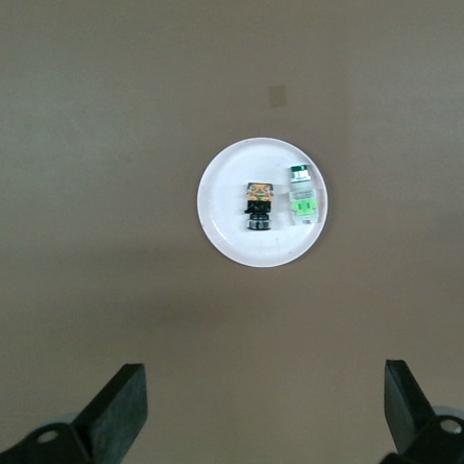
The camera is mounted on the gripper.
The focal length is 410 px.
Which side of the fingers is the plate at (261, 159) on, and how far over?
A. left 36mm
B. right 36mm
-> A.
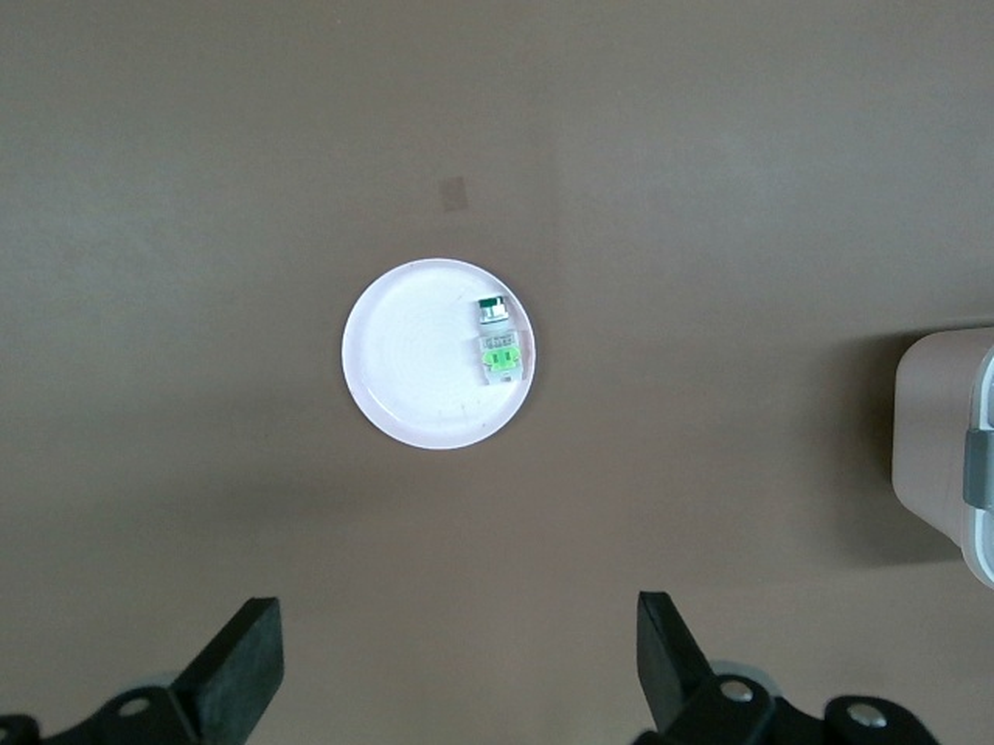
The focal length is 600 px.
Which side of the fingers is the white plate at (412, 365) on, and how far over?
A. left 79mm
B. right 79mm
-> A.
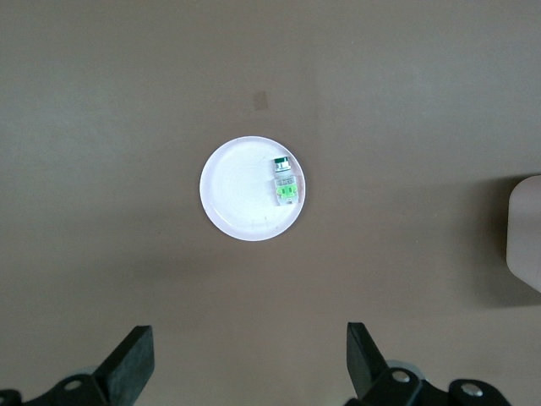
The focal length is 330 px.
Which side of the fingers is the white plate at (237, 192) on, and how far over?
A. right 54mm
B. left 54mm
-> B.
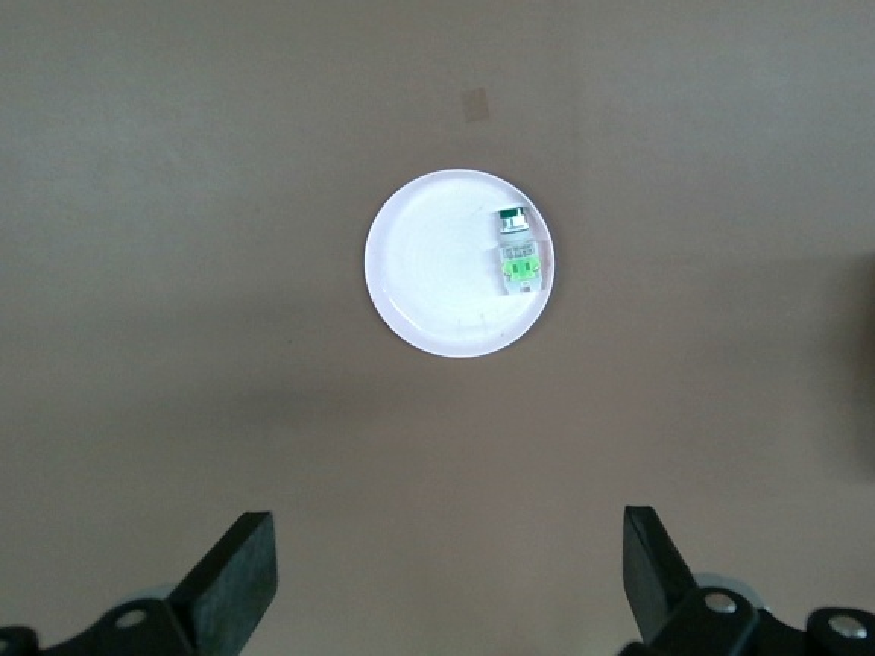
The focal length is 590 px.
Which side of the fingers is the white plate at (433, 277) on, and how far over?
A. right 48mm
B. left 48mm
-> B.
